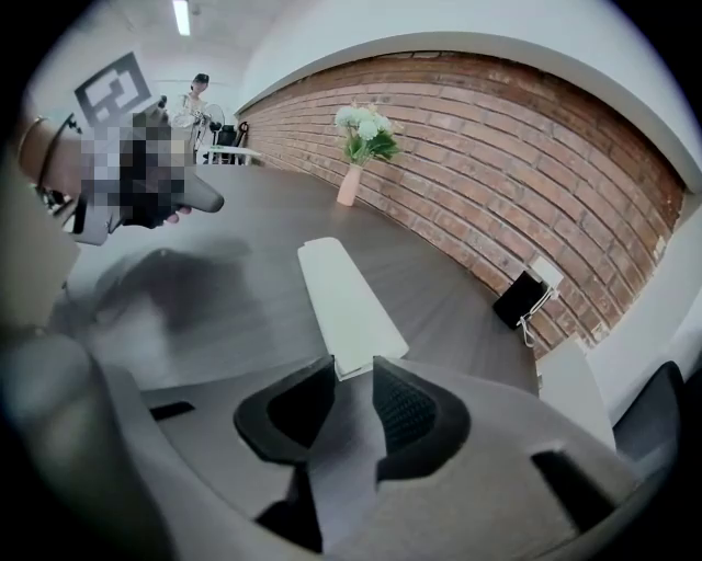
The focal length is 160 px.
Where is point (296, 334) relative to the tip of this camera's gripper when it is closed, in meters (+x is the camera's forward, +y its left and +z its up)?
(0.025, 0.040, 0.005)

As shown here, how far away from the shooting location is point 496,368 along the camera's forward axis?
0.171 meters

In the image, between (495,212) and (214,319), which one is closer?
(214,319)

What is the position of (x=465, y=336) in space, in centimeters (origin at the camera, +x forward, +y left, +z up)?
(20.3, -16.2, -8.5)

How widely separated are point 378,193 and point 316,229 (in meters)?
0.430

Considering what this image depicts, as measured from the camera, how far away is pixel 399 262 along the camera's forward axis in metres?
0.311

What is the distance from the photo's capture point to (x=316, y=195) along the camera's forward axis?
19.83 inches

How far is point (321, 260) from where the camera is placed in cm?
17.7

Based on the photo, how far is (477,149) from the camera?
1.114 feet

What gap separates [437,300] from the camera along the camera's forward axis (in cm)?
25.1

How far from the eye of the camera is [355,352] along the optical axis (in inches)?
4.77

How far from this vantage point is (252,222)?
9.66 inches

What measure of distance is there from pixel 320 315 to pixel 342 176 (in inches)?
30.62

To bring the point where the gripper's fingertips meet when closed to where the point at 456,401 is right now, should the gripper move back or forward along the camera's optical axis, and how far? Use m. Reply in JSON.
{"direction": "back", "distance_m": 0.056}

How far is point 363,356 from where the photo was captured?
118 millimetres

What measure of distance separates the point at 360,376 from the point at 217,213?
32.9 centimetres

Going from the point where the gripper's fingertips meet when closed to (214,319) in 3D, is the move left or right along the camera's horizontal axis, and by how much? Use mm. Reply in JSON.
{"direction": "left", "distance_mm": 106}

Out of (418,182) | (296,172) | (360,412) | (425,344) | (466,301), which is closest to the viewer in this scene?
(360,412)

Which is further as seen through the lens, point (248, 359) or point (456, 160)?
point (456, 160)

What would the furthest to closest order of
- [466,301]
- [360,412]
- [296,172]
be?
[296,172] → [466,301] → [360,412]

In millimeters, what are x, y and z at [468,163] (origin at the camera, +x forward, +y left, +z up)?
(371, -341, 333)

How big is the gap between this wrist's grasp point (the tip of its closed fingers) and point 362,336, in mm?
22

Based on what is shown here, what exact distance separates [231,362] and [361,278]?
132 millimetres

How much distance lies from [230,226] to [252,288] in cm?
14.3

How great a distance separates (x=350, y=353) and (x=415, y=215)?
53.9 cm

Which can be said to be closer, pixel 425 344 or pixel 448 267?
pixel 425 344

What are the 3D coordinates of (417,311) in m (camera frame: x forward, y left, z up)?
(0.212, -0.087, -0.046)
